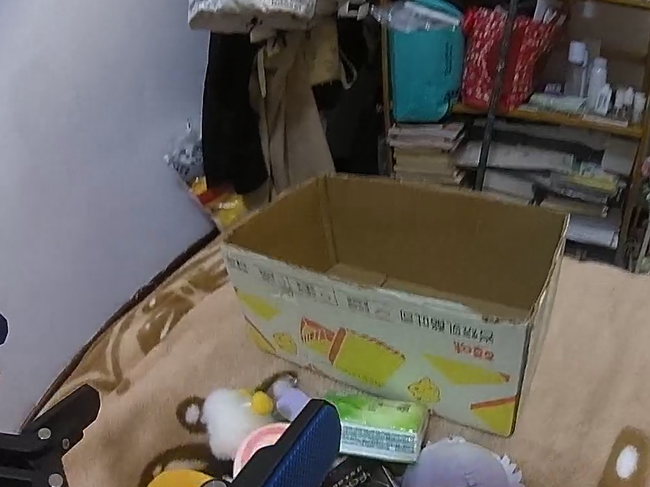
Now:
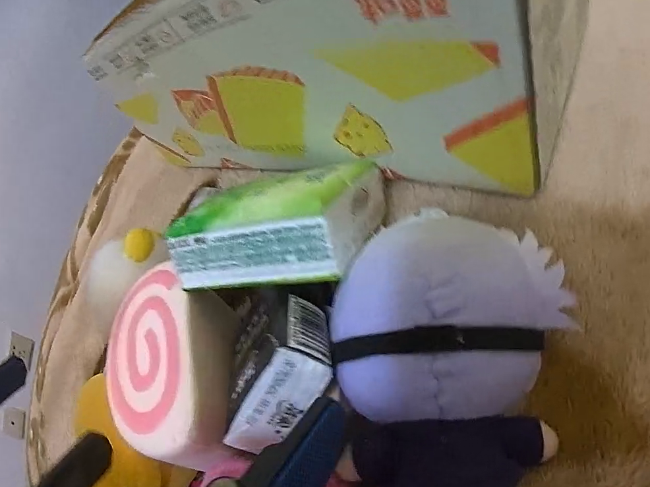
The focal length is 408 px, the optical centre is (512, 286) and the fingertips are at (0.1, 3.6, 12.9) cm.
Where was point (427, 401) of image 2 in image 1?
out of view
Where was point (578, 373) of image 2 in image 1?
out of view
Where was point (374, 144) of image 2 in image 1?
[430, 397]
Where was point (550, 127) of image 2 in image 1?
[520, 402]
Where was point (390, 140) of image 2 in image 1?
[441, 398]
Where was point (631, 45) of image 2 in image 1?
[572, 345]
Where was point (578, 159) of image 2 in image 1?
[533, 417]
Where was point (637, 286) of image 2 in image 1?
[558, 484]
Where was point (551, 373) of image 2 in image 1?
out of view
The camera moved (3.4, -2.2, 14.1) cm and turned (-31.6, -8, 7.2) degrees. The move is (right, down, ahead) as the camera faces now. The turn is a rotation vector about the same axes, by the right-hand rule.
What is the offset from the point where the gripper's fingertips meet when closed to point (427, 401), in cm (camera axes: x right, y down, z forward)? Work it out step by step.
Same point in image 1: out of view, so can't triangulate
Depth by eye ≈ 10.5 cm
Right of the camera ≈ -2.3 cm
Down from the camera ≈ 3.1 cm
From the fingertips = (right, down, depth) - fingertips = (-2.3, 3.1, 10.5) - (0.1, 3.6, 12.9) = (-2.4, -0.5, -2.4) cm
If I closed now, would that point be between the fingertips? maybe
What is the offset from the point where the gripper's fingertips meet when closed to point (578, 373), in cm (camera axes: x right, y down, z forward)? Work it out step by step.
Same point in image 1: out of view, so can't triangulate
Depth by eye ≈ 13.4 cm
Right of the camera = (x - centre x) * depth / focal length = (578 - 512) * 13.4 / 408 = 2.2 cm
Down from the camera = (y - centre y) * depth / focal length = (373 - 286) * 13.4 / 408 = 2.9 cm
From the fingertips = (right, down, depth) - fingertips = (2.2, 2.9, 13.4) - (0.1, 3.6, 12.9) = (2.1, -0.7, 0.5) cm
If I closed now, would that point be between the fingertips? maybe
